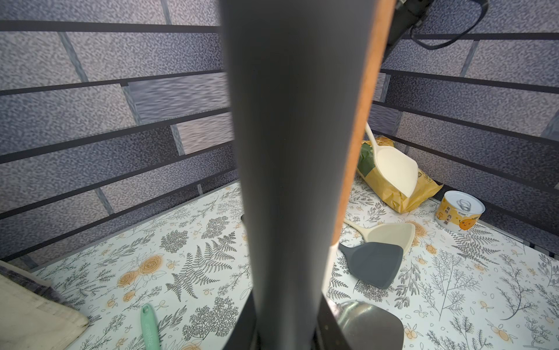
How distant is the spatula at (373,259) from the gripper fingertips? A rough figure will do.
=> I'd put it at 35 cm.
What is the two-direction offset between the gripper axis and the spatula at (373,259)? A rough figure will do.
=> You'd move 18 cm to the right and 22 cm down.
